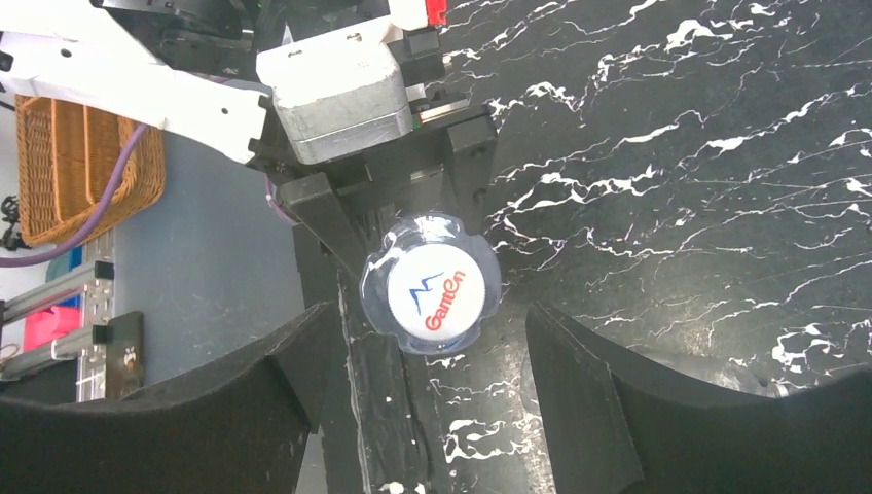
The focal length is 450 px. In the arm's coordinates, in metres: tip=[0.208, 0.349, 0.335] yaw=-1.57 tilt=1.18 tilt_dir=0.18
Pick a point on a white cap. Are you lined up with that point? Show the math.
White cap: pixel (434, 278)
Where the gripper would land if lowered straight down: (431, 308)
Error right in the picture ≈ 0.005 m
Error up in the picture ≈ 0.008 m
Picture right, in the arm's axes = (cos(yaw), sin(yaw)) = (cos(-1.57), sin(-1.57)) = (0.001, -1.000)
Picture up, in the arm's axes = (-sin(yaw), cos(yaw)) = (1.000, 0.001)
Move = error right · picture right + error up · picture up = 0.005 · (0.001, -1.000) + 0.008 · (1.000, 0.001) = (0.008, -0.005) m
Target = tip + move = (0.208, 0.349) + (0.008, -0.005) = (0.216, 0.344) m
Distance to move = √(0.008² + (-0.005)²) = 0.009 m
Lined up (within 0.02 m)? 0.009 < 0.02, so yes
